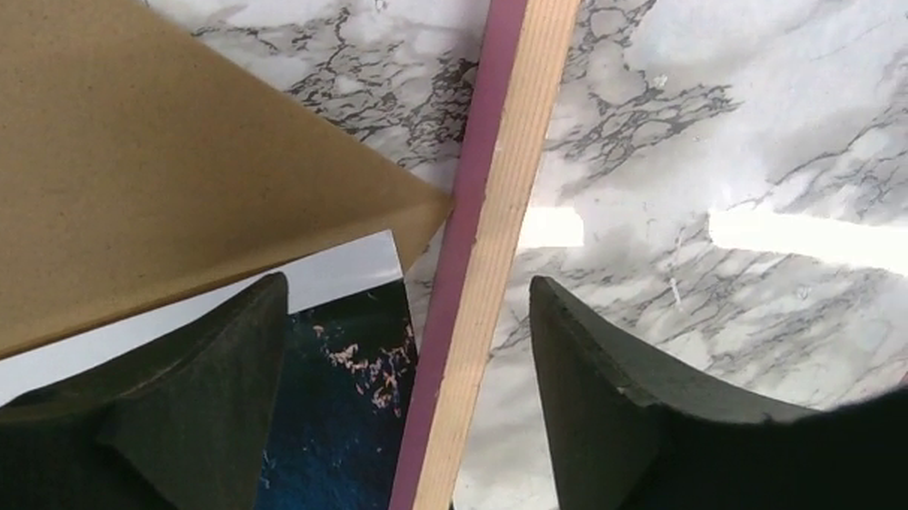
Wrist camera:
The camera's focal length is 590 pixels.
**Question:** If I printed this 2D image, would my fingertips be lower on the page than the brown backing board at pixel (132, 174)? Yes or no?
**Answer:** yes

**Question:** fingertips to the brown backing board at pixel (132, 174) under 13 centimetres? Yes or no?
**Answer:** yes

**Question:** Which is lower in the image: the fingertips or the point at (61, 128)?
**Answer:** the fingertips

